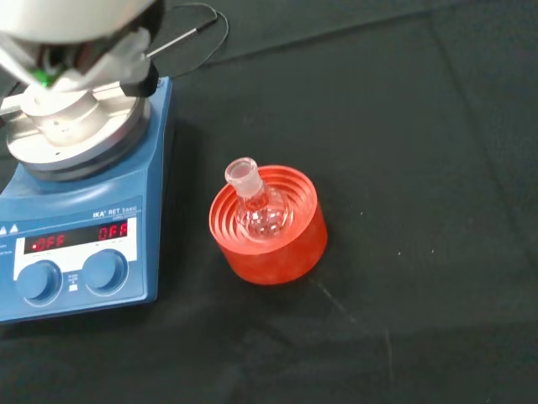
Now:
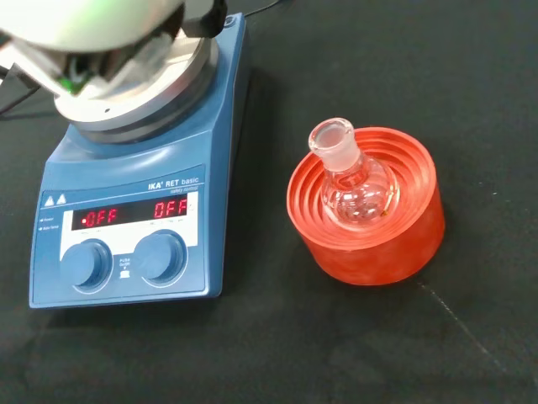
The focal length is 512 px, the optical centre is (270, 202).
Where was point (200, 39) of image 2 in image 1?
[136, 98]
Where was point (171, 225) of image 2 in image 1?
[114, 245]
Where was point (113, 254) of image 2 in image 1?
[63, 272]
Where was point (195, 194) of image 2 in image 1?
[134, 219]
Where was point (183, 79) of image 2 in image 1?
[123, 128]
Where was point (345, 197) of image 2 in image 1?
[253, 217]
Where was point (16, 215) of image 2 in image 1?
out of view
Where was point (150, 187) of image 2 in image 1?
[95, 215]
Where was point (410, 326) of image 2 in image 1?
[303, 311]
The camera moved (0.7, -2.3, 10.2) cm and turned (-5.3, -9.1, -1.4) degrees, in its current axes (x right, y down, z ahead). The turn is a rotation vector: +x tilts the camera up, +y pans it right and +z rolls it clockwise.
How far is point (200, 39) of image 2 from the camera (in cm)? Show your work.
Match in image 1: (136, 98)
Lens distortion: small
Without the rotation = (136, 98) rotated by (5.3, 9.1, 1.4) degrees = (221, 49)
Parallax in x = 221 - 200 = 21 px
Pixels from centre = 221 - 270 = -49 px
Depth = (focal length · move right - pixels from centre · move ahead) / parallax = (512 · 0.7 - (-49) · 10.2) / 21 = (358.4 - (-499.8)) / 21 = 858.2 / 21 = 40.9 cm
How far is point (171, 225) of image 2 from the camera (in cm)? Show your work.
Match in image 1: (114, 245)
Lens distortion: small
Without the rotation = (114, 245) rotated by (5.3, 9.1, 1.4) degrees = (199, 194)
Parallax in y = 194 - 225 = -31 px
Pixels from centre = 194 - 202 = -8 px
Depth = (focal length · move down - pixels from centre · move ahead) / parallax = (512 · (-2.3) - (-8) · 10.2) / (-31) = (-1177.6 - (-81.6)) / (-31) = -1096 / (-31) = 35.4 cm
